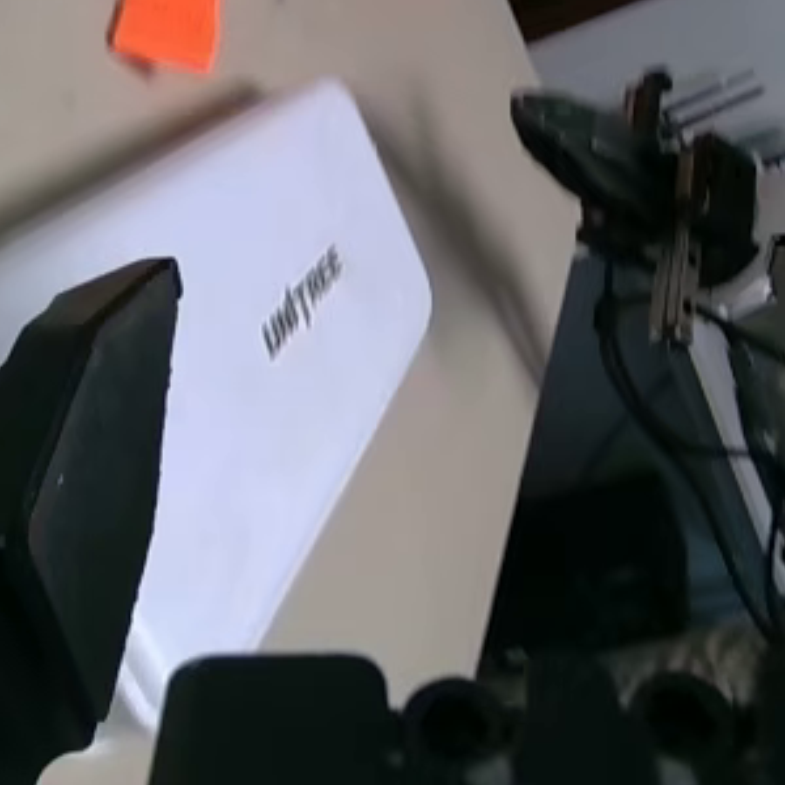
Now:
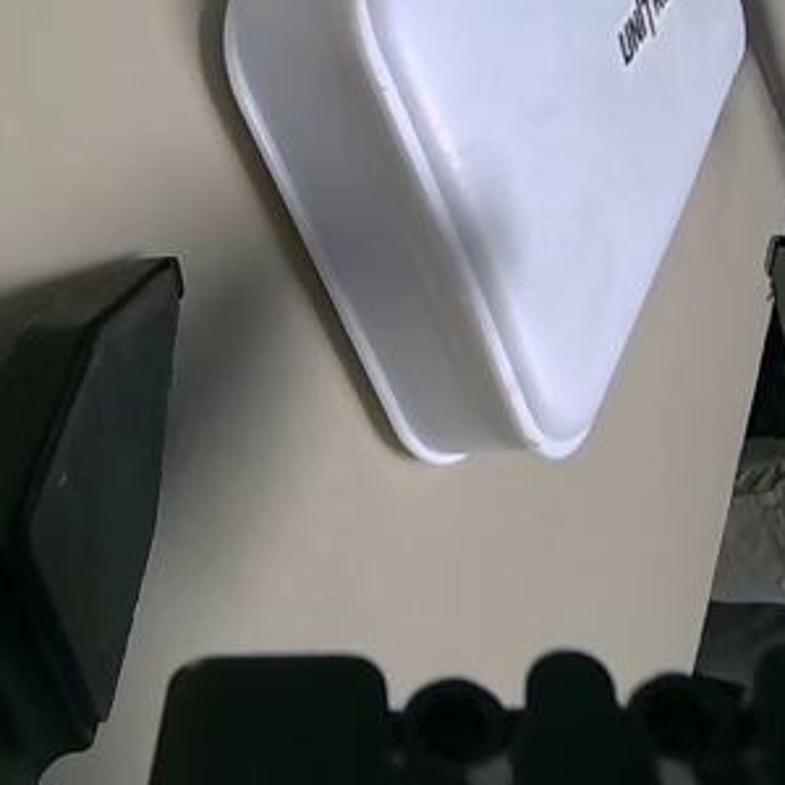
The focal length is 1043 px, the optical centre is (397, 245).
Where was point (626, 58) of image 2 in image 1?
[272, 347]
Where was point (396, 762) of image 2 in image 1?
on the gripper
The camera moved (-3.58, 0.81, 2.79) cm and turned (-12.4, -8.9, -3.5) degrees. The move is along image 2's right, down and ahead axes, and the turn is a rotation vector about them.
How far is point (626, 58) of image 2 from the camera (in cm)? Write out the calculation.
Same point in image 1: (272, 347)
Lens distortion: small
With the camera's turn undone = (272, 347) rotated by (12.4, 8.9, 3.5) degrees = (436, 117)
Parallax in x = 436 - 626 = -190 px
Pixels from centre = 436 - 397 = 39 px
Depth = (focal length × move right - pixels from centre × move ahead) / parallax = (1043 × (-3.58) - 39 × 2.79) / (-190) = (-3733.94 - 108.81) / (-190) = -3842.75 / (-190) = 20.2 cm
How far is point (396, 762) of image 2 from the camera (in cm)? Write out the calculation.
Same point in image 1: it moves with the camera, so can't triangulate
Estimated depth ≈ 6.0 cm
